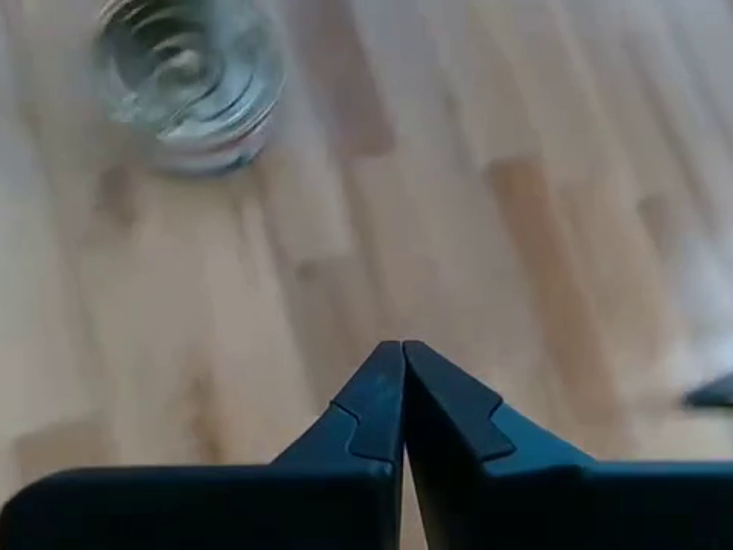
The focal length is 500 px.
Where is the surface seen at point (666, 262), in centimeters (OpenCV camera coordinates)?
(18.2, -0.8, 30.1)

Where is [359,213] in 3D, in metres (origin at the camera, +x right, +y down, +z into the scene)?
(-0.004, -0.033, 0.266)

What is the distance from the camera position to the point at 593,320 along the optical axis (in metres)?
0.282

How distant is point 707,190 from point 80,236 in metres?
0.368

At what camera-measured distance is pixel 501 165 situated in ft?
0.953

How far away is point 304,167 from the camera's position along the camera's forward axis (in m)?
0.265

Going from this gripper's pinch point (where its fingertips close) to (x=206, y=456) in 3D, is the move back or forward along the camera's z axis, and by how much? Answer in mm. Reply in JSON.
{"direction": "forward", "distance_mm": 116}

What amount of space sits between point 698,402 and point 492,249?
15.0 cm

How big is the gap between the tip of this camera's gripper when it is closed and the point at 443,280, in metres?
0.163

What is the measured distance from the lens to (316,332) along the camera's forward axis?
0.248 m

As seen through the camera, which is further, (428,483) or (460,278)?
(460,278)

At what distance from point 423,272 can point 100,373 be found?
16.5 centimetres

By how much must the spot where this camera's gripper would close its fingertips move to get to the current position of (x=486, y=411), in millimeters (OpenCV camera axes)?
(8, 1, -37)

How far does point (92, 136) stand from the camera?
244 mm

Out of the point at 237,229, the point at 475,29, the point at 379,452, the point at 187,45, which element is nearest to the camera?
the point at 379,452

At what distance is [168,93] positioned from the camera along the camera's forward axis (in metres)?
0.216

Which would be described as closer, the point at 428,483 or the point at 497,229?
the point at 428,483

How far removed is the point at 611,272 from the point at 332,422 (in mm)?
268

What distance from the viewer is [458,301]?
0.877 feet

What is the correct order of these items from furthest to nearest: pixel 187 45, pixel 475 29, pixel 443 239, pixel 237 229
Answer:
pixel 475 29
pixel 443 239
pixel 237 229
pixel 187 45

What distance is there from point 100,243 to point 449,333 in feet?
0.590

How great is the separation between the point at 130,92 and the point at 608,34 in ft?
0.982

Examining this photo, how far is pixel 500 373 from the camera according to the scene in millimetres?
264

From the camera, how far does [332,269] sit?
0.841 feet

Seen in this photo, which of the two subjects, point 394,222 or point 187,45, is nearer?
point 187,45

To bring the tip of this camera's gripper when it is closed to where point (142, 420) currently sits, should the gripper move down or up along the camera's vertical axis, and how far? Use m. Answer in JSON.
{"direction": "down", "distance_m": 0.048}

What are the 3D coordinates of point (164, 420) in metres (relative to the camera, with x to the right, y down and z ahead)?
(-0.093, 0.067, 0.225)
